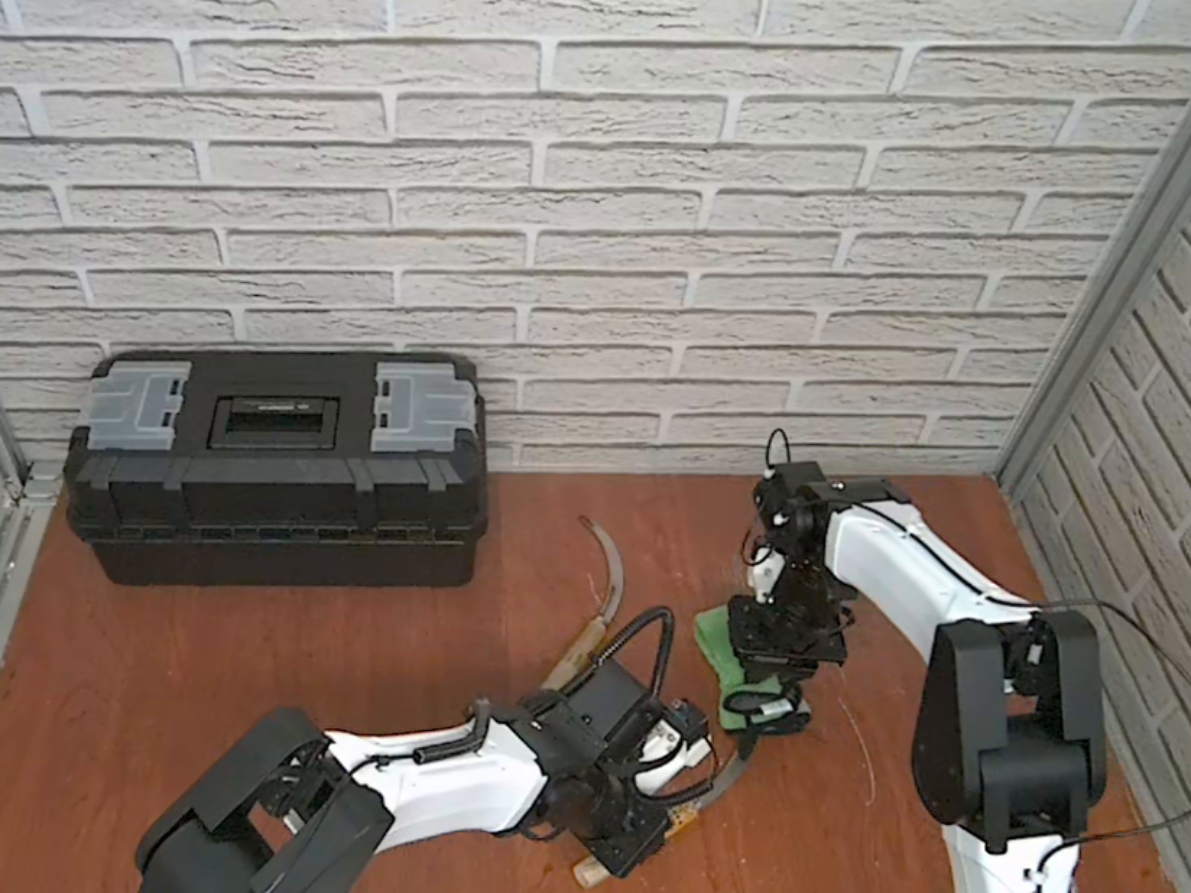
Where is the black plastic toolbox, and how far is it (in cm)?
(187, 466), 99.7 cm
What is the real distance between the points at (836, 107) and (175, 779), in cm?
86.5
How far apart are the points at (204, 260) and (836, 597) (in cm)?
68.8
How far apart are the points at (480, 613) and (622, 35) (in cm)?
55.7
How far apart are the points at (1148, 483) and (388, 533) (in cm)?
74.9
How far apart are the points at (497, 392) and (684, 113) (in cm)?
35.7
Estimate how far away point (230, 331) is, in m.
1.128
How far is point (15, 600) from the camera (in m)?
1.137
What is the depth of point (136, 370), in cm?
108.1
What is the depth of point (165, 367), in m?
1.086
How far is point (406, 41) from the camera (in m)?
0.885
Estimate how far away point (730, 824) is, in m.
0.959
